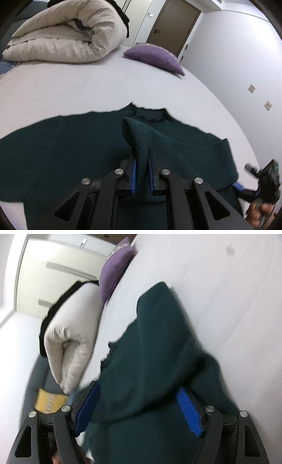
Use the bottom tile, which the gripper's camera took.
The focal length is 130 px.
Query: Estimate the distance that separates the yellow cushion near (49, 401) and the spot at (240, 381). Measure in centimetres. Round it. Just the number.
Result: 184
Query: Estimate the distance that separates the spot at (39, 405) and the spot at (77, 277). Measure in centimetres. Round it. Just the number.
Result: 228
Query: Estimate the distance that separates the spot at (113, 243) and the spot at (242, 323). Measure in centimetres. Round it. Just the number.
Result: 283
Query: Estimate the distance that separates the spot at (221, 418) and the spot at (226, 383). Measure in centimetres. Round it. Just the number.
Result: 5
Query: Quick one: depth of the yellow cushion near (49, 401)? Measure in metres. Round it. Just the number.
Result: 1.24
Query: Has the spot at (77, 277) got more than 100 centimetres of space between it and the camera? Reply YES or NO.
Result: YES
